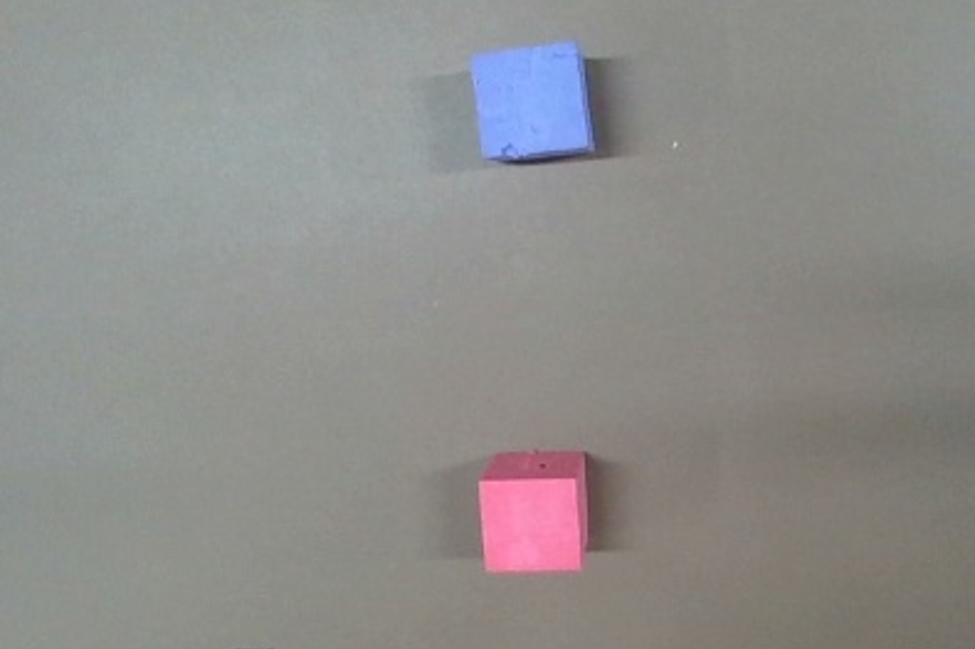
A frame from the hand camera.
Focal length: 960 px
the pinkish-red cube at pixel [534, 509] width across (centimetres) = 6.6
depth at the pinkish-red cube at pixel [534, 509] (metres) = 0.581
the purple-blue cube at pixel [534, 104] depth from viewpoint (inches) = 21.2
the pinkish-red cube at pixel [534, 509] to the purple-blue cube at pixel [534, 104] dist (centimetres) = 23.9
